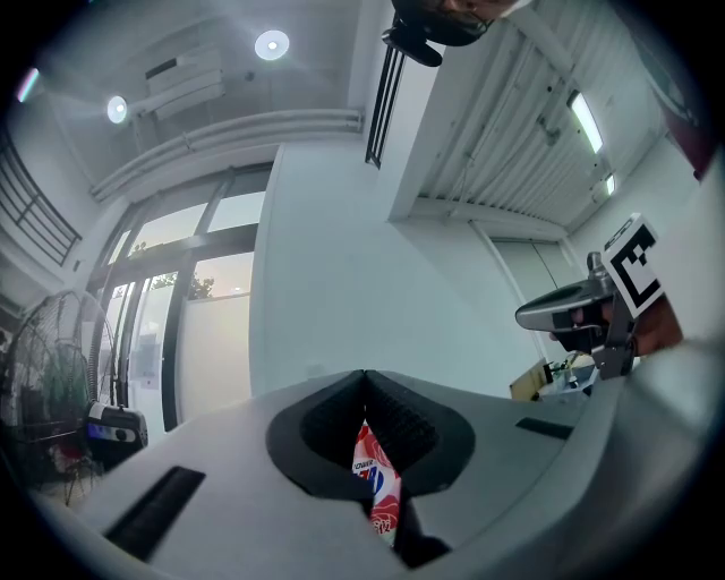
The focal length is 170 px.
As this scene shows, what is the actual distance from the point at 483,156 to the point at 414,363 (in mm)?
2118

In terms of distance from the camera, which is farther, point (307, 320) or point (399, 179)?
point (399, 179)

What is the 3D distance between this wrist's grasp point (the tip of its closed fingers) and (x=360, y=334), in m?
0.992

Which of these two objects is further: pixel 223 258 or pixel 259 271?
pixel 223 258

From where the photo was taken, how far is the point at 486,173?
1.508 metres

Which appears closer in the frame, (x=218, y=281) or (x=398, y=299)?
(x=398, y=299)

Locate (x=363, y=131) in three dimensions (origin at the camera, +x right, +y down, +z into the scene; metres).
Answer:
(0.047, -2.816, 2.443)

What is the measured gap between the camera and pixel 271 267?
118.5 cm

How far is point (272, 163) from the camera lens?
2441 millimetres

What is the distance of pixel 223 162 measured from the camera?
6.916 feet

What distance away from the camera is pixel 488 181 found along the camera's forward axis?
1.615 meters

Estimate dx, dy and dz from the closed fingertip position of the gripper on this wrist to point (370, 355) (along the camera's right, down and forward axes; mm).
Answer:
(58, 366, 912)

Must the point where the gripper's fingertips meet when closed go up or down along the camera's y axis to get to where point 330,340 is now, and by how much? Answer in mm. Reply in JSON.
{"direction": "down", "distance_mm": 273}

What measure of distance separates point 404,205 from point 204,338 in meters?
2.160

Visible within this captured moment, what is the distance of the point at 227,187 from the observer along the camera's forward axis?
2.021 meters

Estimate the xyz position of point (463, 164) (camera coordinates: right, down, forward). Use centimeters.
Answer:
(108.3, -129.4, 139.9)

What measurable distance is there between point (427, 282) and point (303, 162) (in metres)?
2.220

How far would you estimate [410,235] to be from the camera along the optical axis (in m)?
1.548

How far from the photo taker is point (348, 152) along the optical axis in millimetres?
2239

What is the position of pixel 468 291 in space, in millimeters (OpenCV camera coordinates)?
(948, 33, 1356)

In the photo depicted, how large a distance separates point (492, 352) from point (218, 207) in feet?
11.450

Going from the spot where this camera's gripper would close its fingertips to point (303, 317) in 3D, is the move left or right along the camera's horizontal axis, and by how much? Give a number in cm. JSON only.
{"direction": "left", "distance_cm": 37.9}

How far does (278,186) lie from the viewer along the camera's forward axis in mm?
1649

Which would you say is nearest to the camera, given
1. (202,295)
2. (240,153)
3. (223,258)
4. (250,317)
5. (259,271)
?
(250,317)

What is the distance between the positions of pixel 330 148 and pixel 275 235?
198.5cm

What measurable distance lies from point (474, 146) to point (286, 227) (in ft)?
6.472

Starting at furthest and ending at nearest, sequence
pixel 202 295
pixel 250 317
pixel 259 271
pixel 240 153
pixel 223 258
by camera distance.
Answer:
pixel 240 153 → pixel 223 258 → pixel 202 295 → pixel 259 271 → pixel 250 317
